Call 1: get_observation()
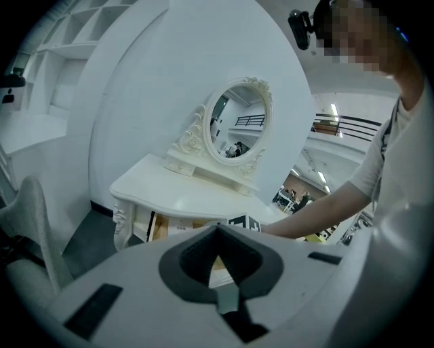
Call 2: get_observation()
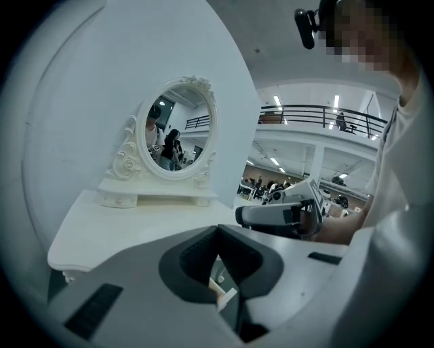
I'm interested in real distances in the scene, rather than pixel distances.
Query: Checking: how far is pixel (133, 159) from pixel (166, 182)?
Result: Approximately 0.241 meters
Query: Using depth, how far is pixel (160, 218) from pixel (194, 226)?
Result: Approximately 0.168 meters
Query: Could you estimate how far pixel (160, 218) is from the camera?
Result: Approximately 0.427 meters
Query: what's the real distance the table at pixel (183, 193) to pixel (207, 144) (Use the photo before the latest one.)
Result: Approximately 0.384 meters
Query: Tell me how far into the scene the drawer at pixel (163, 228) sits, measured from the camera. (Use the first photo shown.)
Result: Approximately 0.366 meters
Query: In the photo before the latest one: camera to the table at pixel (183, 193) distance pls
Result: Approximately 0.423 meters
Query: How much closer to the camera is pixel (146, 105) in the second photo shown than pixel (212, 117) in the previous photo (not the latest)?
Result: 0.233 meters
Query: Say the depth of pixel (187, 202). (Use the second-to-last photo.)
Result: Approximately 0.384 meters
